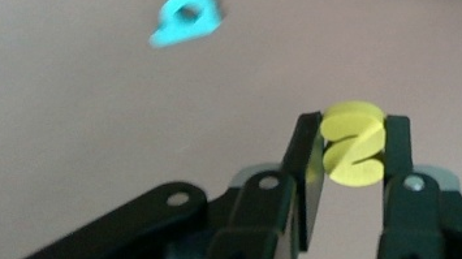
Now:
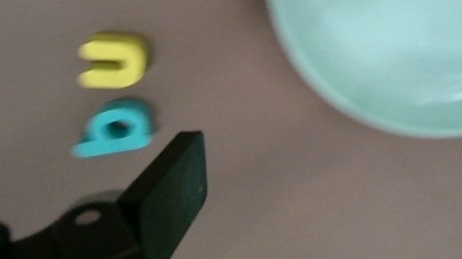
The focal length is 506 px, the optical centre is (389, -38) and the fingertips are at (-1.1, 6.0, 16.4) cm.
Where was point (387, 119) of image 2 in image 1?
out of view
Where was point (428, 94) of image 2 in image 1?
out of view
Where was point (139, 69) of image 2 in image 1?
out of view
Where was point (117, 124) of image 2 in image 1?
[187, 10]
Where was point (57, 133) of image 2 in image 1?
[133, 26]
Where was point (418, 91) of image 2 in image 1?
out of view
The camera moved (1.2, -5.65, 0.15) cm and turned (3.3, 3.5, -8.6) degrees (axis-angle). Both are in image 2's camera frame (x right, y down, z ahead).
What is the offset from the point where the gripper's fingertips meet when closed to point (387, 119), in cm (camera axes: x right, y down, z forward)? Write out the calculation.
In image 1: out of view, so can't triangulate
Depth by eye ≈ 25.2 cm
Right of the camera = (x − centre x) × depth / focal length = (387 − 389) × 25.2 / 506 = -0.1 cm
Down from the camera = (y − centre y) × depth / focal length = (119 − (-38)) × 25.2 / 506 = 7.8 cm
From the fingertips = (right, down, depth) − fingertips = (-0.1, 7.8, 25.2) − (-1.1, 6.0, 16.4) = (1.0, 1.8, 8.8) cm
Is that point where the fingertips would close? no
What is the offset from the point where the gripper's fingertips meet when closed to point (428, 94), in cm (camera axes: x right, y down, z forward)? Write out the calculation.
In image 1: out of view, so can't triangulate
Depth by eye ≈ 26.9 cm
Right of the camera = (x − centre x) × depth / focal length = (428 − 389) × 26.9 / 506 = 2.1 cm
Down from the camera = (y − centre y) × depth / focal length = (94 − (-38)) × 26.9 / 506 = 7.0 cm
From the fingertips = (right, down, depth) − fingertips = (2.1, 7.0, 26.9) − (-1.1, 6.0, 16.4) = (3.2, 1.0, 10.5) cm
Is that point where the fingertips would close? no
